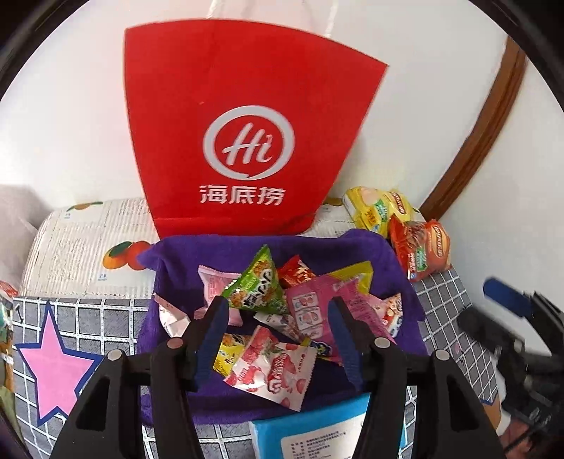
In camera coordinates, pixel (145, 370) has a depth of 6.2 cm.
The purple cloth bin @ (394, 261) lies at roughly 30.0 cm from the camera.
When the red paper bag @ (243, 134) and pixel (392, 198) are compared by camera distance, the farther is pixel (392, 198).
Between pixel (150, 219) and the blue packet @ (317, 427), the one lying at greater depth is pixel (150, 219).
